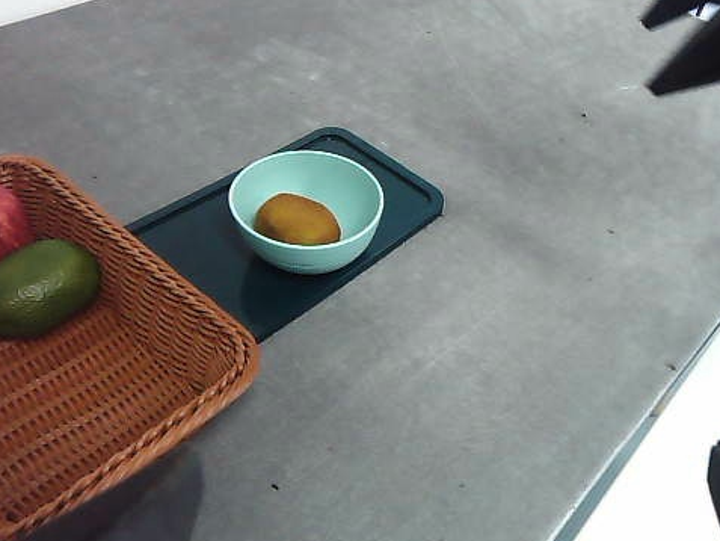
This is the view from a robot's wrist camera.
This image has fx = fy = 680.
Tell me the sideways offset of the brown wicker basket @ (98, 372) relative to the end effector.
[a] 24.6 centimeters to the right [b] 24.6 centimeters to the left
b
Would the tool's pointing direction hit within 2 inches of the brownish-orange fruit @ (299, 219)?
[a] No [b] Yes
a
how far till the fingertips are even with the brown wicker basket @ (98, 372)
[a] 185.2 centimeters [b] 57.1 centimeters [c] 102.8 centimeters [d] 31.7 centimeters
d
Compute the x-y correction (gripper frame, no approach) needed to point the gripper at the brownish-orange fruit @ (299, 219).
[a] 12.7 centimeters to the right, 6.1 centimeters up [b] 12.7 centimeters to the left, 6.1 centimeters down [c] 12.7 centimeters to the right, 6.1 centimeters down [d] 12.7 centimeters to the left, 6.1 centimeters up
b
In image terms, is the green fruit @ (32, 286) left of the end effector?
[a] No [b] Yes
b
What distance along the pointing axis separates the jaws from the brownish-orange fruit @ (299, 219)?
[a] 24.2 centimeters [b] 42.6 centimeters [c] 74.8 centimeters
b
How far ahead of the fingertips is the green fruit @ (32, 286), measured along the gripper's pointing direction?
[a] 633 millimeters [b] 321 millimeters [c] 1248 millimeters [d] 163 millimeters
b
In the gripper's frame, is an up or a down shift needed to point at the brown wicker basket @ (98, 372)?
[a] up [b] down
b
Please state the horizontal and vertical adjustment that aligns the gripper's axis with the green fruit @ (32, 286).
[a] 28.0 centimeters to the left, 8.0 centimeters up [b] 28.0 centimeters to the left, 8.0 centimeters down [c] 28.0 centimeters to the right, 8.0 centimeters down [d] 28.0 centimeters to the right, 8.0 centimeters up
b
